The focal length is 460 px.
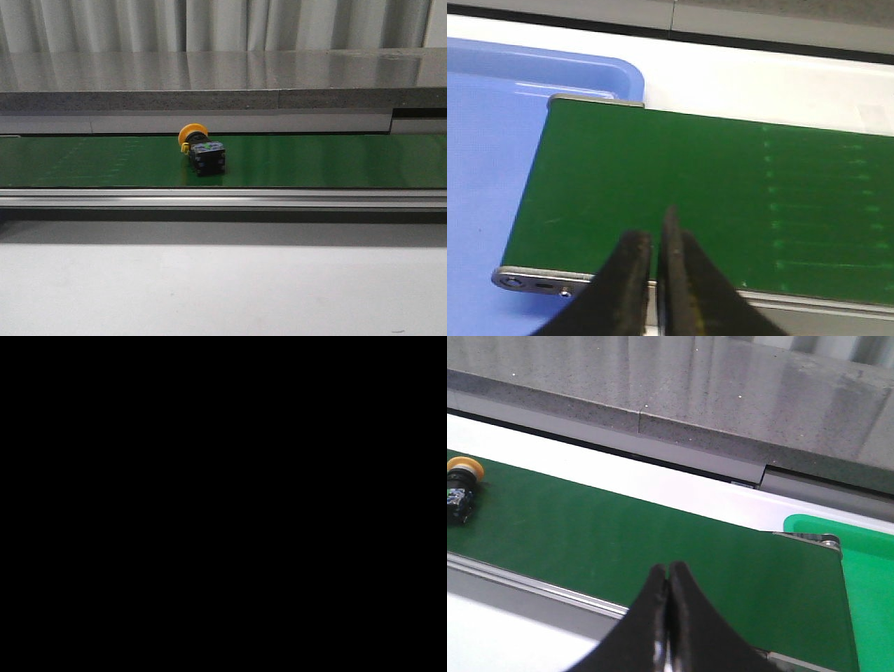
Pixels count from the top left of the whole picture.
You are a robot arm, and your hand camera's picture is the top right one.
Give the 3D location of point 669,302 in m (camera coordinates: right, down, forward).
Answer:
(0.000, 0.026, 0.090)

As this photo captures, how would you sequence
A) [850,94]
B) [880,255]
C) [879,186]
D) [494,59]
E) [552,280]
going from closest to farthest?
[552,280]
[880,255]
[879,186]
[494,59]
[850,94]

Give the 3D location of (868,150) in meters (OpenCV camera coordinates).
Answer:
(0.159, -0.014, 0.379)

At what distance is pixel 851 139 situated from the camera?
38.3 cm

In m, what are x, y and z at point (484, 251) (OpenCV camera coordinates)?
(-0.144, 0.065, 0.359)

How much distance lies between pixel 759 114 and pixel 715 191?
0.171m

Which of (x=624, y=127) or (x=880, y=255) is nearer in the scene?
(x=880, y=255)

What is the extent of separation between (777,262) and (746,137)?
10.8 centimetres

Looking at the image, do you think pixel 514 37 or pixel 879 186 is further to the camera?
pixel 514 37

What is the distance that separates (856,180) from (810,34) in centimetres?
23.4

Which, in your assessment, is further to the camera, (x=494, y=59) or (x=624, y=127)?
(x=494, y=59)

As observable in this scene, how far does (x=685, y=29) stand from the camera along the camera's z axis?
1.747 ft

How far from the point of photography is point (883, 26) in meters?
0.513

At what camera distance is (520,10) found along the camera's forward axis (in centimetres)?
52.7

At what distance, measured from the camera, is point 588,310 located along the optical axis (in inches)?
3.03

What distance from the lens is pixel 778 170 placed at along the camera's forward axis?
1.173 ft

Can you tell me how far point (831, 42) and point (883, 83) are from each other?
74 millimetres

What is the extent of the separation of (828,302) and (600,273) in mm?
247

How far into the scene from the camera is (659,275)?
4.80 inches

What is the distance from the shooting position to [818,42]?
1.763 feet

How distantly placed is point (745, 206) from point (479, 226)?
0.694 ft

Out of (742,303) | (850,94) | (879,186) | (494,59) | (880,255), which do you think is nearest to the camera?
(742,303)

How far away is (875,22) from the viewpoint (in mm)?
509
